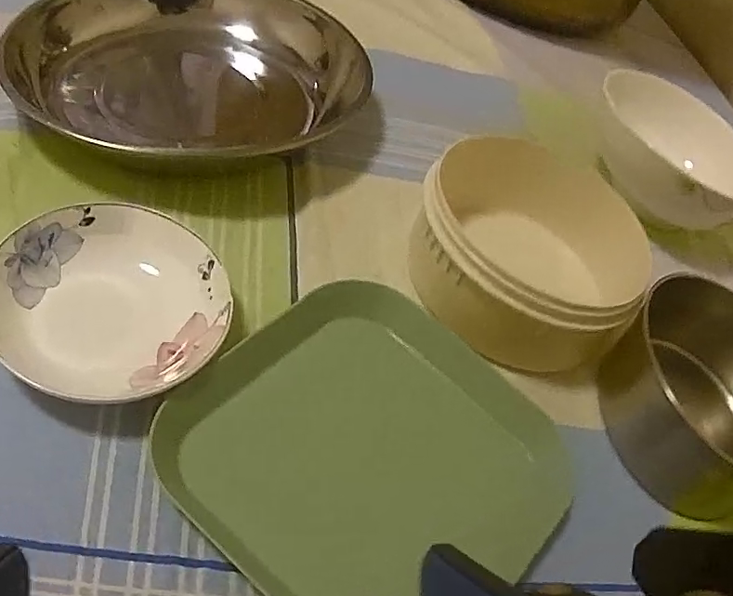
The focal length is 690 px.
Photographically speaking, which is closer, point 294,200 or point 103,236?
point 103,236

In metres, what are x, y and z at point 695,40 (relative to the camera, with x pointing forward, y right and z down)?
(0.698, 0.390, -0.300)

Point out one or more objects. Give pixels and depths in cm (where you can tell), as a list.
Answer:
- small floral saucer [107,302]: 27.6 cm
- green square plate [362,479]: 25.6 cm
- cream plastic bowl [539,274]
- wide stainless steel dish [186,74]: 38.9 cm

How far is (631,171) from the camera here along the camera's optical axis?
39.1 centimetres

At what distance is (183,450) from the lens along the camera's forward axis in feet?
0.794

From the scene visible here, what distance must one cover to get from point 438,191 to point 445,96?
0.180 m

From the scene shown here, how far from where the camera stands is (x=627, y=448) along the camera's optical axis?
292 mm

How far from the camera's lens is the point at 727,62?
64.8cm

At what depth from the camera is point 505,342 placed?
30.1 centimetres

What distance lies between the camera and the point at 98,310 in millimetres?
272

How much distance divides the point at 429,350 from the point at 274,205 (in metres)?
0.109

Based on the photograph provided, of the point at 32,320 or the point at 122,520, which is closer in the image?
the point at 122,520

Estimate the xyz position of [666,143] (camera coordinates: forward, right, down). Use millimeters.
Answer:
(438, 209, -108)

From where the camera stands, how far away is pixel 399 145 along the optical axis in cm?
40.4

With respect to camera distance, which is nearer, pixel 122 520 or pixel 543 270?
pixel 122 520

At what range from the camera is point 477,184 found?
360 mm

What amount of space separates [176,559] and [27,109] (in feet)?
0.728
